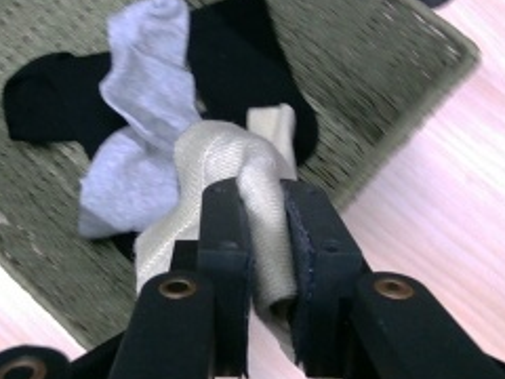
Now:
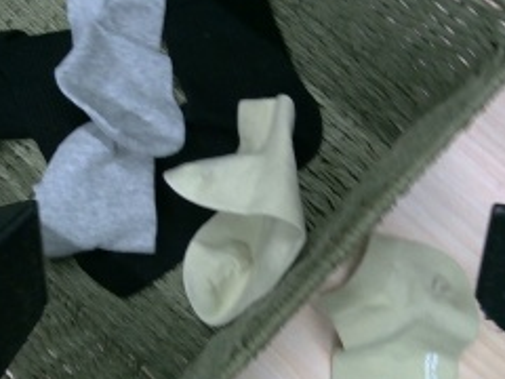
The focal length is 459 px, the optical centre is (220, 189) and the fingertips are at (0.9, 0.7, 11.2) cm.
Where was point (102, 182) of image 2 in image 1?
[136, 175]
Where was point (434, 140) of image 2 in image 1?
[395, 136]
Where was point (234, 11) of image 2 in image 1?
[245, 36]
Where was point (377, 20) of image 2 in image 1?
[361, 44]
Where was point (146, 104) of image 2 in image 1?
[172, 112]
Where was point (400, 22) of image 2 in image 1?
[378, 46]
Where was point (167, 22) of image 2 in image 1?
[190, 45]
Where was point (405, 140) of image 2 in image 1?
[384, 140]
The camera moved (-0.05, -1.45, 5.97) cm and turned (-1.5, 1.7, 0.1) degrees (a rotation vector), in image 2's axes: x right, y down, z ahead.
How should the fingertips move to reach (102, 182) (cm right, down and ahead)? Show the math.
In image 1: (136, 175)
Lens distortion: small
With the camera's turn undone = (136, 175) rotated by (1.5, -1.7, -0.1) degrees = (122, 163)
Shift in x = 122 - 102 = 20 px
Pixels from centre = 122 - 220 = -98 px
Depth = (focal length * move right - pixels from centre * move ahead) / shift = (459 * (-0.05) - (-98) * 5.97) / 20 = (-22.95 - (-585.06)) / 20 = 562.11 / 20 = 28.1 cm
Right of the camera = (x - centre x) * depth / focal length = (102 - 220) * 28.1 / 459 = -7.2 cm
Down from the camera = (y - centre y) * depth / focal length = (182 - 189) * 28.1 / 459 = -0.4 cm
Offset = (right, down, depth) - fingertips = (-7.2, -0.4, 28.1) - (0.9, 0.7, 11.2) = (-8.1, -1.1, 16.9) cm
Is that point where the fingertips would close? no
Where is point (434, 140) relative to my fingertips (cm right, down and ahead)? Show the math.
In image 1: (395, 136)
Lens distortion: small
With the camera's turn undone = (395, 136) rotated by (1.5, -1.7, -0.1) degrees = (380, 124)
Shift in x = 380 - 434 = -54 px
Pixels from centre = 380 - 220 = 160 px
Depth = (focal length * move right - pixels from centre * move ahead) / shift = (459 * (-0.05) - 160 * 5.97) / (-54) = (-22.95 - 955.2) / (-54) = -978.15 / (-54) = 18.1 cm
Right of the camera = (x - centre x) * depth / focal length = (434 - 220) * 18.1 / 459 = 8.4 cm
Down from the camera = (y - centre y) * depth / focal length = (140 - 189) * 18.1 / 459 = -1.9 cm
Offset = (right, down, depth) - fingertips = (8.4, -1.9, 18.1) - (0.9, 0.7, 11.2) = (7.5, -2.6, 6.9) cm
Is that point where the fingertips would close? no
